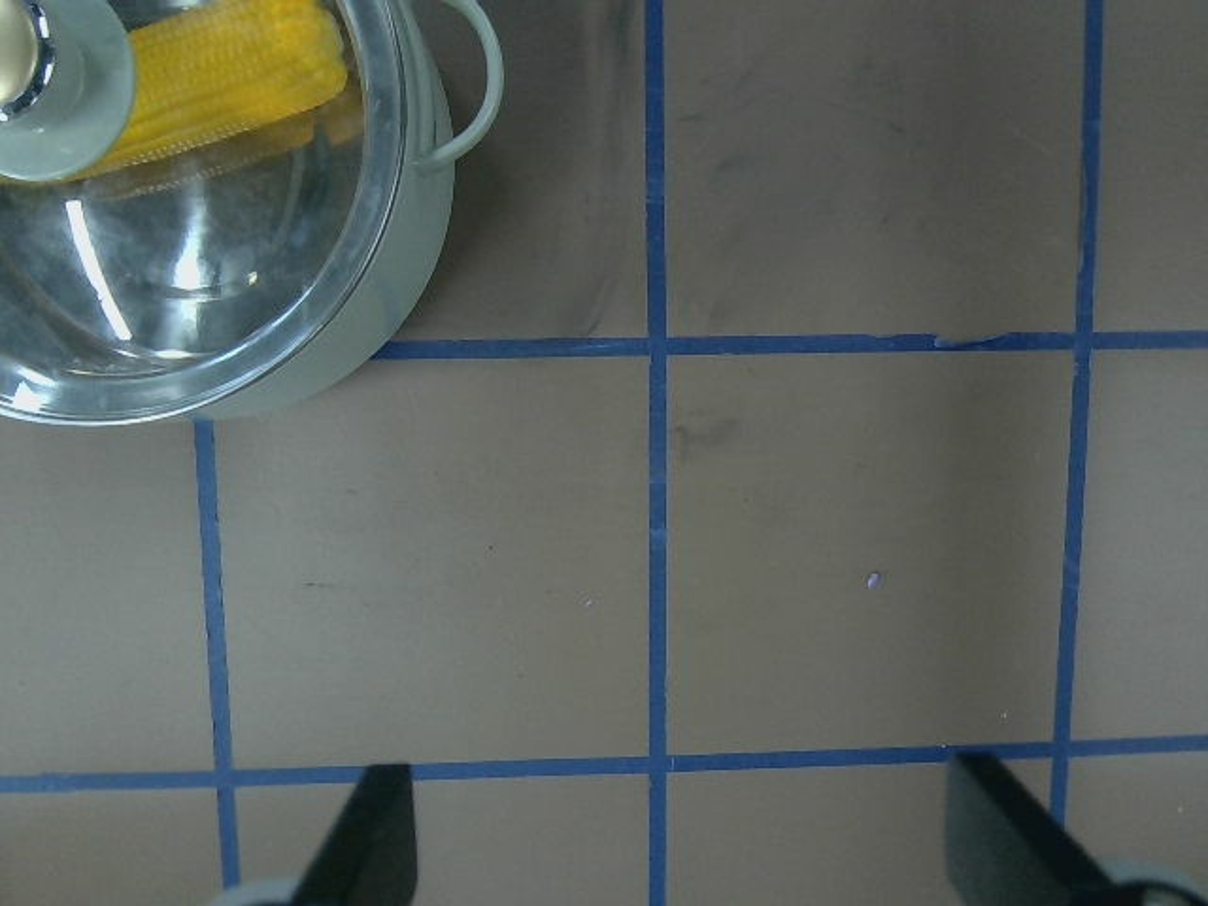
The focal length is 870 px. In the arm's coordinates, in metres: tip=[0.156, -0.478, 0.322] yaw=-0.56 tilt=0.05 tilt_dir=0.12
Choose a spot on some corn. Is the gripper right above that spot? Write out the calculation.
Corn: at (229, 67)
Going straight down, the gripper lands at: (610, 521)
Gap right in the image ≈ -0.157 m
Gap up in the image ≈ 0.207 m
Image right, in the arm's axes = (cos(yaw), sin(yaw)) = (cos(-0.56), sin(-0.56)) = (0.847, -0.531)
Image up, in the arm's axes = (-sin(yaw), cos(yaw)) = (0.531, 0.847)
Move = gap right × image right + gap up × image up = -0.157 × (0.847, -0.531) + 0.207 × (0.531, 0.847) = (-0.023, 0.259) m
Goal = tip + move = (0.156, -0.478) + (-0.023, 0.259) = (0.133, -0.219) m
Length of the move = √((-0.023)² + 0.259²) = 0.260 m
Lined up (within 0.02 m)? 0.260 ≥ 0.02, so no
